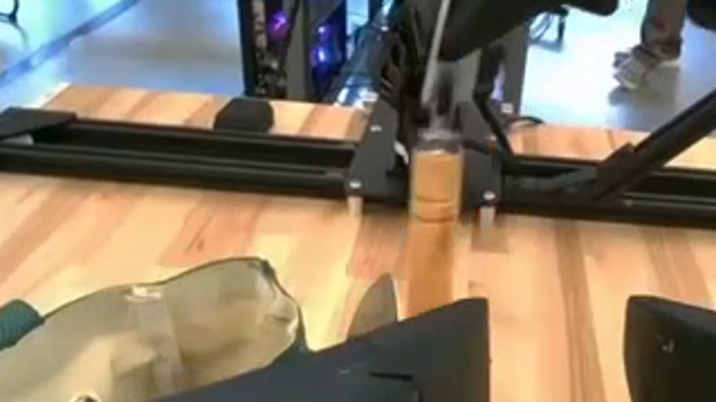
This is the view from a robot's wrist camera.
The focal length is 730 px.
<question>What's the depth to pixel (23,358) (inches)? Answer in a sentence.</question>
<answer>Relative to the camera, pixel (23,358) sits at a depth of 10.4 in.</answer>
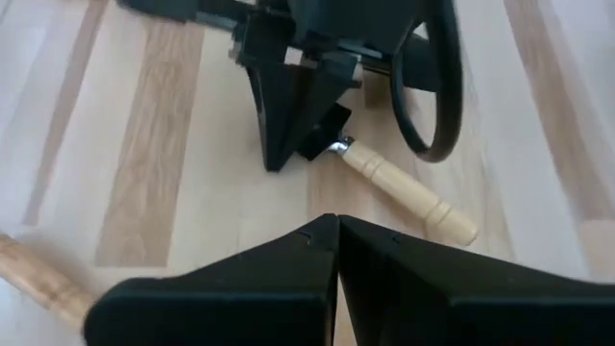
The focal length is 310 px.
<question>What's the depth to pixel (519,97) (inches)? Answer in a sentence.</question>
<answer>Relative to the camera, pixel (519,97) sits at a depth of 9.4 in.</answer>
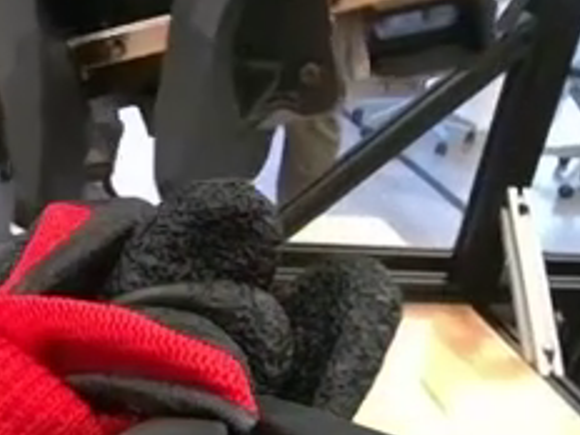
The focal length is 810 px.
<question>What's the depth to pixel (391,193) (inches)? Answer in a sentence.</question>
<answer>Relative to the camera, pixel (391,193) sits at a depth of 133.9 in.</answer>
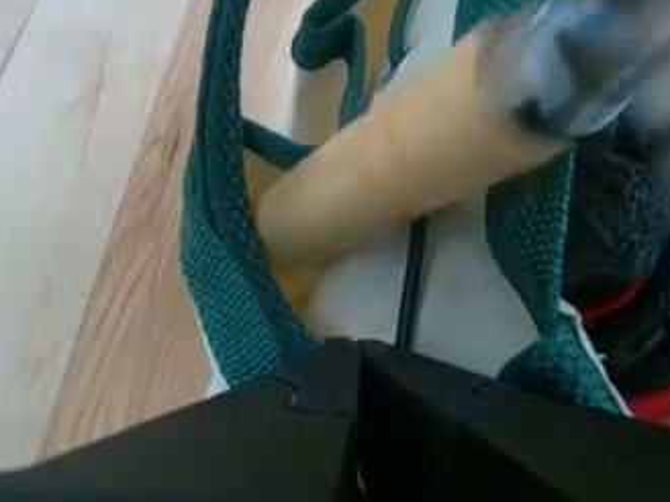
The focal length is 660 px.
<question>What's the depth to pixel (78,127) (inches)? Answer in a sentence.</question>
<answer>Relative to the camera, pixel (78,127) sits at a depth of 7.6 in.</answer>
